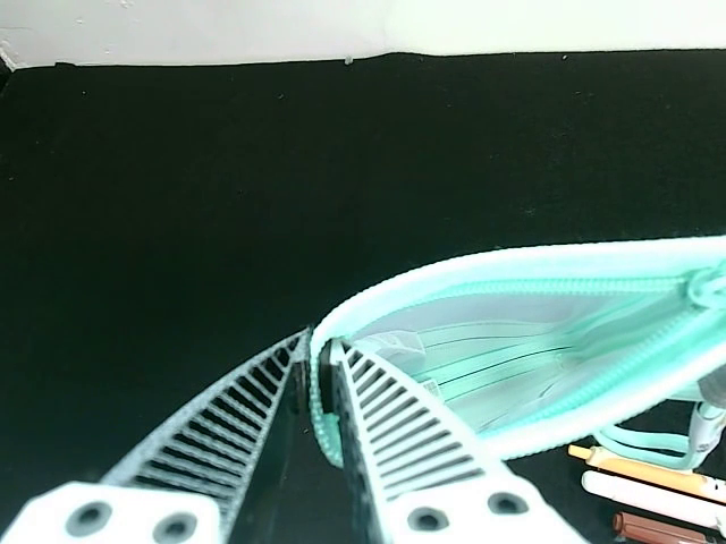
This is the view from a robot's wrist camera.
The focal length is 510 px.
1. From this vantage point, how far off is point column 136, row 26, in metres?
0.514 m, roughly.
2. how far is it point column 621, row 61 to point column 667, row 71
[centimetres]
Just about 3.6 cm.
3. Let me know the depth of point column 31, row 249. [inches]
It's about 17.2 in away.
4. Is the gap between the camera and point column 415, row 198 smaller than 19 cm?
no
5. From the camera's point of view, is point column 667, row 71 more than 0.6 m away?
no
